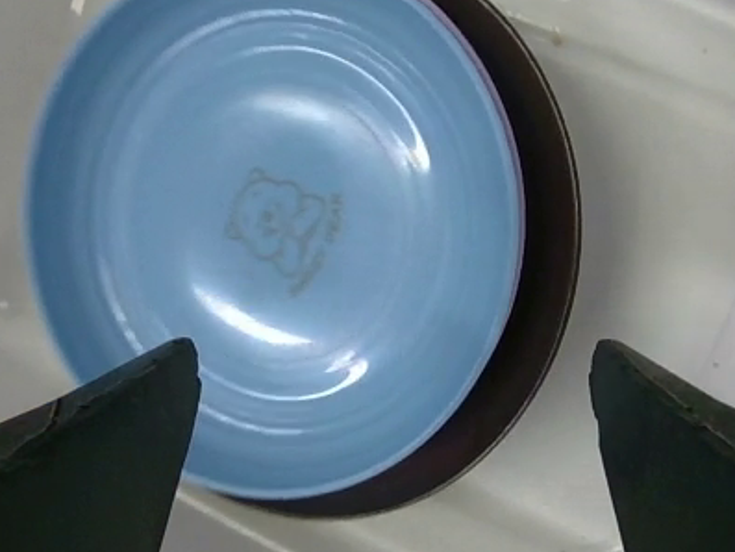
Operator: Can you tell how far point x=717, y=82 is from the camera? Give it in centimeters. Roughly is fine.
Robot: 27
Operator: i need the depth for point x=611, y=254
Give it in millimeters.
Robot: 286
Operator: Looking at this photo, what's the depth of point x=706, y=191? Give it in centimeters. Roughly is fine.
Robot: 27
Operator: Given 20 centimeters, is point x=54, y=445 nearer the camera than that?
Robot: Yes.
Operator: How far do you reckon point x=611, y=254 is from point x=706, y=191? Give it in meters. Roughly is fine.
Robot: 0.04
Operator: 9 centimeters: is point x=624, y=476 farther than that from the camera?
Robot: Yes.
